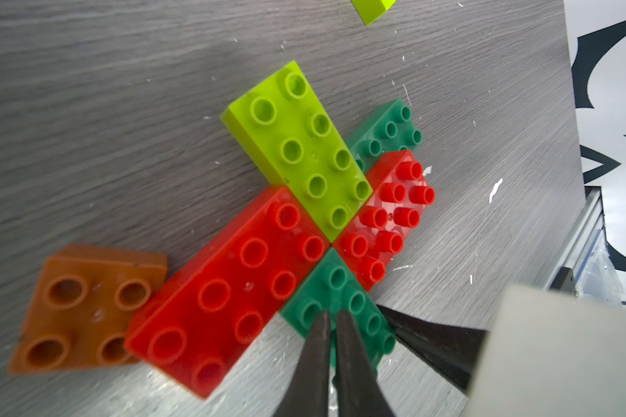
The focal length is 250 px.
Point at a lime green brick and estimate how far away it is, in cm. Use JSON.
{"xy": [278, 121], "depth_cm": 8.8}
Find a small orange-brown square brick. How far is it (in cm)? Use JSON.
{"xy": [96, 284], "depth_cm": 8.1}
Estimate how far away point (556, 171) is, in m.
0.355
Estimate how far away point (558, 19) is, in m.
0.360
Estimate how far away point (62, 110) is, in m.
0.087
